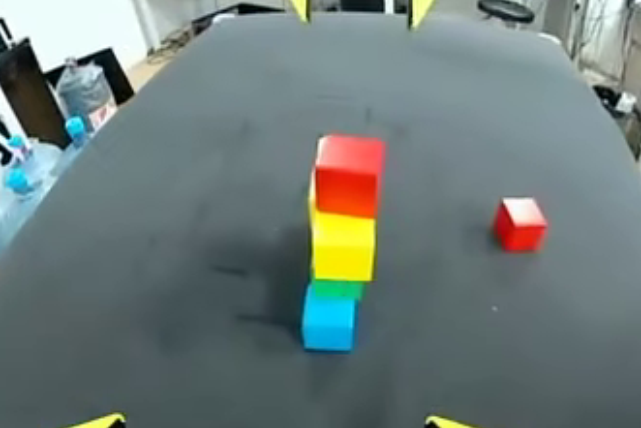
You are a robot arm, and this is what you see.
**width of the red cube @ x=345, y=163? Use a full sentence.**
The width of the red cube @ x=345, y=163 is 1.3 inches.

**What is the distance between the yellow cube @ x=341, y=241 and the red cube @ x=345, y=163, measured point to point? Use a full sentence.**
A string stretched from the yellow cube @ x=341, y=241 to the red cube @ x=345, y=163 would measure 1.5 inches.

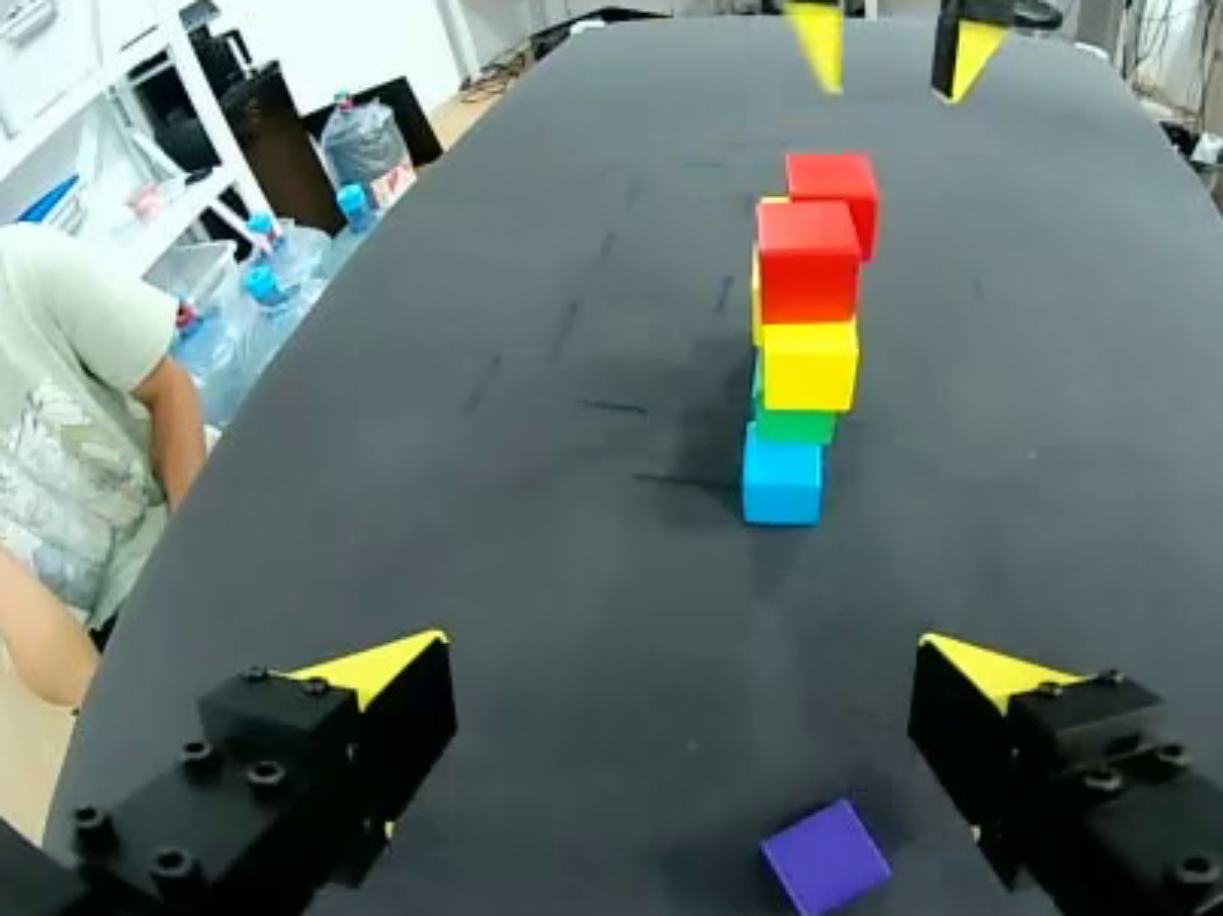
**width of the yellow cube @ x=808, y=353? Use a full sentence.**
The width of the yellow cube @ x=808, y=353 is 1.2 inches.

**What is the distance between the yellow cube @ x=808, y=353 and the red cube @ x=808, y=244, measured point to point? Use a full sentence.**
A string stretched from the yellow cube @ x=808, y=353 to the red cube @ x=808, y=244 would measure 1.4 inches.

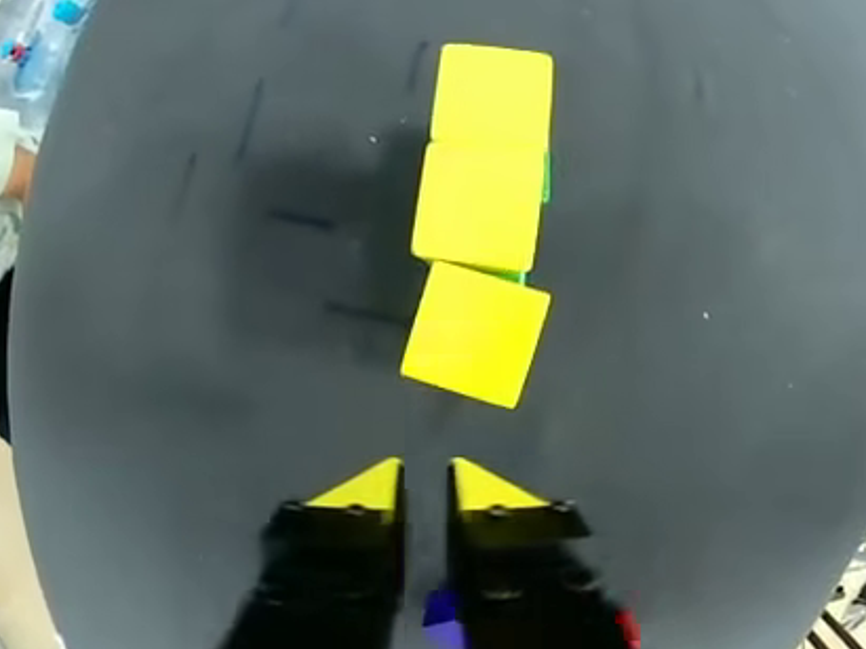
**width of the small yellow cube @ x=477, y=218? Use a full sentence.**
The width of the small yellow cube @ x=477, y=218 is 1.2 inches.

